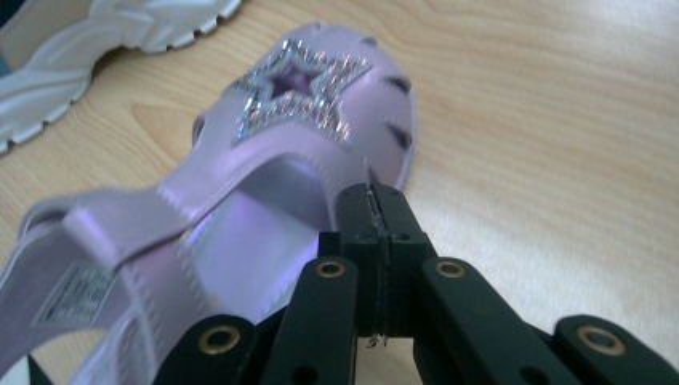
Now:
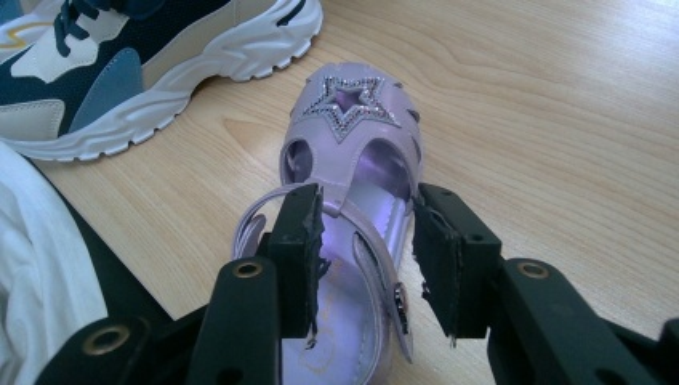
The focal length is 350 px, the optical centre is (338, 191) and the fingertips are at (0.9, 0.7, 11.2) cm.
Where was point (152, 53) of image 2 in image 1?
[7, 18]
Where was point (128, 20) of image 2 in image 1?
out of view
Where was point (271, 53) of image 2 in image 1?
[188, 13]
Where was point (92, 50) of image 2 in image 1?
out of view
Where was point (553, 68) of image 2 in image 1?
[559, 11]
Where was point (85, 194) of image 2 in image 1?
out of view
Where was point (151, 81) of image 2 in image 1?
[19, 57]
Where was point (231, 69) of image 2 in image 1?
[138, 37]
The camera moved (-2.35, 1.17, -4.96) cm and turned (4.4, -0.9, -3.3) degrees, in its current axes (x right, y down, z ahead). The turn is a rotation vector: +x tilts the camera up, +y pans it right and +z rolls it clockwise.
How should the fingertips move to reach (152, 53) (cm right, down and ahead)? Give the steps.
Match in image 1: (7, 18)
Lens distortion: small
With the camera's turn undone = (7, 18) rotated by (-4.4, 0.9, 3.3) degrees = (38, 35)
Shift in x = 38 - 152 = -114 px
Pixels from centre = 38 - 338 = -300 px
Depth = (focal length · move right - pixels from centre · move ahead) / shift = (350 · (-2.35) - (-300) · (-4.96)) / (-114) = (-822.5 - 1488) / (-114) = -2310.5 / (-114) = 20.3 cm
Right of the camera = (x - centre x) · depth / focal length = (152 - 338) · 20.3 / 350 = -10.8 cm
Down from the camera = (y - centre y) · depth / focal length = (53 - 191) · 20.3 / 350 = -8.0 cm
From the fingertips = (right, down, depth) - fingertips = (-10.8, -8.0, 20.3) - (0.9, 0.7, 11.2) = (-11.7, -8.7, 9.1) cm
Is that point where the fingertips would close? no
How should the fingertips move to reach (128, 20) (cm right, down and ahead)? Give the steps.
Match in image 1: out of view, so can't triangulate
Depth ≈ 18.3 cm
Right of the camera ≈ -11.1 cm
Down from the camera ≈ -9.1 cm
From the fingertips = (right, down, depth) - fingertips = (-11.1, -9.1, 18.3) - (0.9, 0.7, 11.2) = (-12.0, -9.8, 7.1) cm
Is that point where the fingertips would close? no
